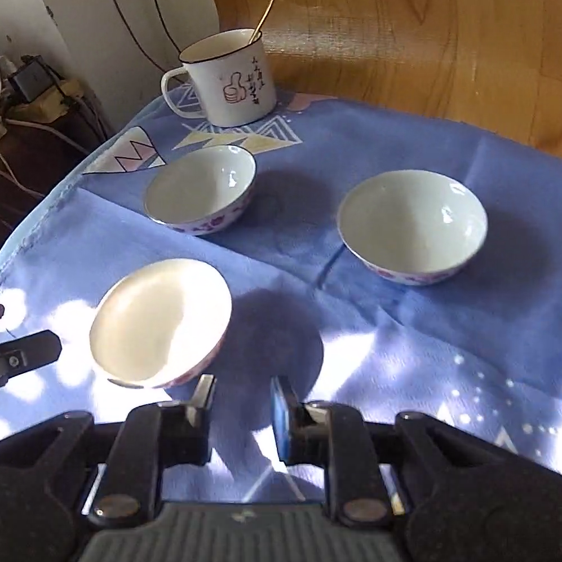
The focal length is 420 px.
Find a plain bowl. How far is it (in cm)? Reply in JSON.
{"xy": [200, 193], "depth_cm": 32.9}
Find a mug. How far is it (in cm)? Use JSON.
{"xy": [228, 70], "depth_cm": 37.1}
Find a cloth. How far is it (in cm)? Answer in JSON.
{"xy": [560, 348], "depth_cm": 19.0}
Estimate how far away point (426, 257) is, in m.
0.243
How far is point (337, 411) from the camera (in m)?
0.092
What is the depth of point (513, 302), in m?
0.217
